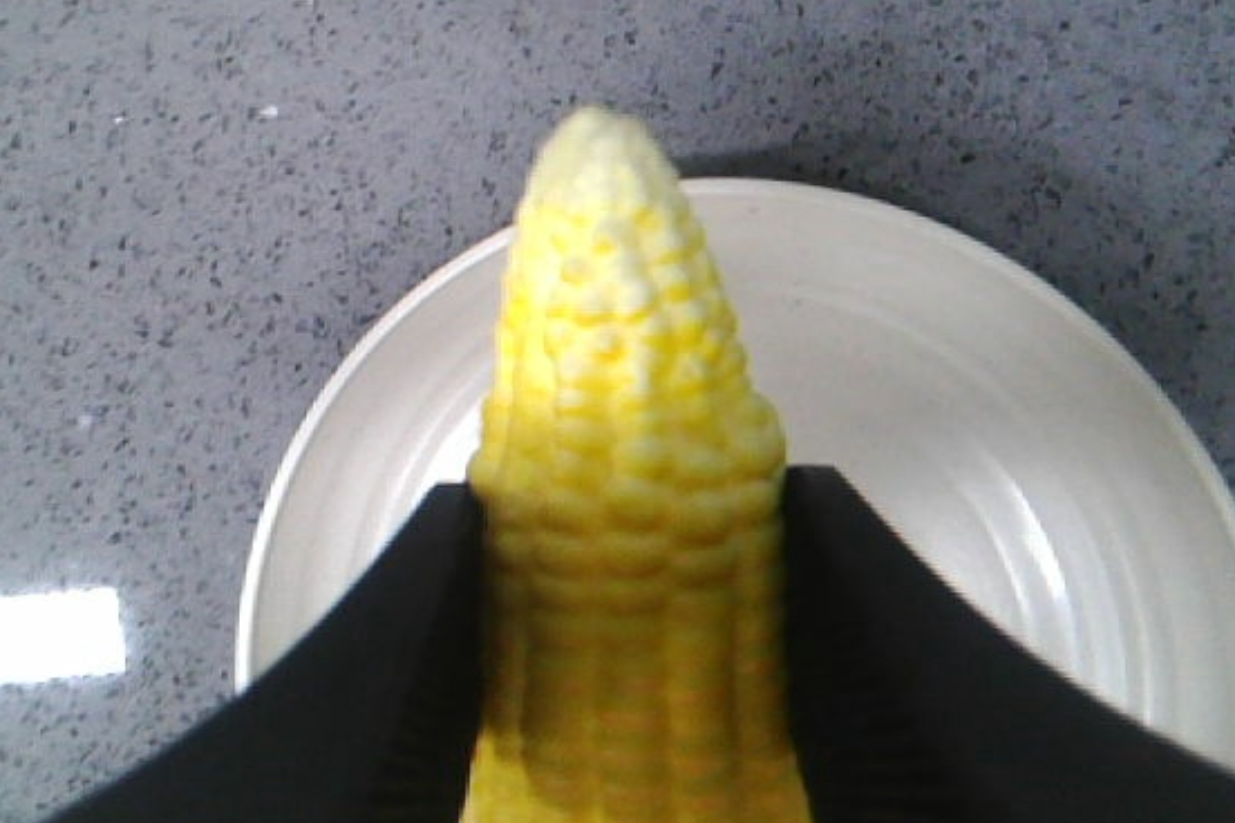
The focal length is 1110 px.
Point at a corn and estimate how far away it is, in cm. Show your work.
Position in the image: (625, 468)
Endpoints: (470, 481), (779, 481)
Apparent span = 779 - 470 = 309 px
True span ≈ 3.1 cm
Depth = focal length × true span / apparent span = 1110 × 3.1 / 309 = 11.1 cm
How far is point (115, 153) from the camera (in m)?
0.272
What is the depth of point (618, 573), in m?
0.103
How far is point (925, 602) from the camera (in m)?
0.090
